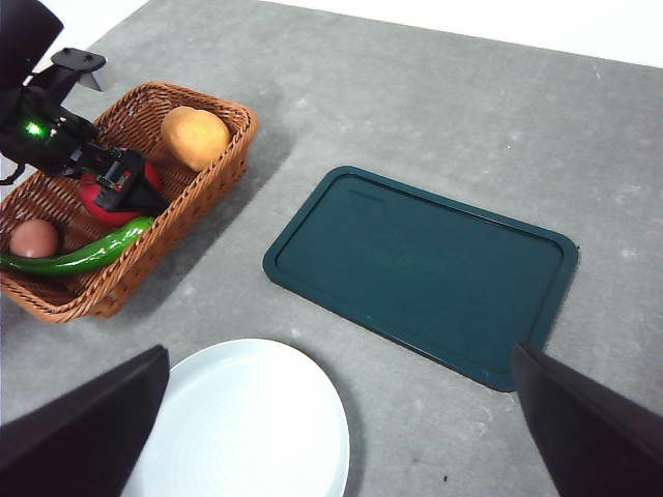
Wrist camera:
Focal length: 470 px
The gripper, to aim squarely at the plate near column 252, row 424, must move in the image down.
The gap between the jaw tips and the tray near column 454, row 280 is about 32.5 cm.
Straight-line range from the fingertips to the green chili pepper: 42.6 cm.
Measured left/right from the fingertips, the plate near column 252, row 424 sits 7.2 cm left.
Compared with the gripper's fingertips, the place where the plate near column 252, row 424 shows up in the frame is lower.
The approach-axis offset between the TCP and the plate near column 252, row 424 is 19.9 cm.
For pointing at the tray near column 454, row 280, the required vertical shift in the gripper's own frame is down.
